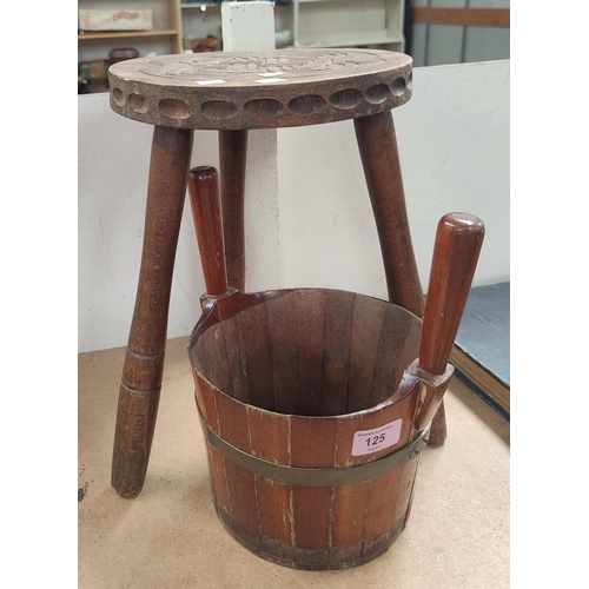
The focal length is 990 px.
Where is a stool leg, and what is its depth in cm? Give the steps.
Pixel: (150, 311)
Edge pixels: (125, 495), (174, 131)
Size in pixels = √((174 - 125)² + (495 - 131)²) = 367 px
Physical size ≈ 36.2 cm
Distance from the camera = focal length · physical size / size in pixels = 990 · 36.2 / 367 = 97.7 cm
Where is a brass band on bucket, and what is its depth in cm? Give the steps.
Pixel: (316, 474)
Edge pixels: (212, 445), (415, 457)
Size in pixels = √((415 - 212)² + (457 - 445)²) = 203 px
Physical size ≈ 18.0 cm
Distance from the camera = focal length · physical size / size in pixels = 990 · 18.0 / 203 = 87.8 cm
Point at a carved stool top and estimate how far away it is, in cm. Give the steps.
Pixel: (259, 87)
Edge pixels: (111, 94), (410, 80)
Size in pixels = √((410 - 111)² + (94 - 80)²) = 299 px
Physical size ≈ 26.4 cm
Distance from the camera = focal length · physical size / size in pixels = 990 · 26.4 / 299 = 87.4 cm
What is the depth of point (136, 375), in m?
0.991
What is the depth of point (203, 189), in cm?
97.3
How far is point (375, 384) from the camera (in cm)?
103.1
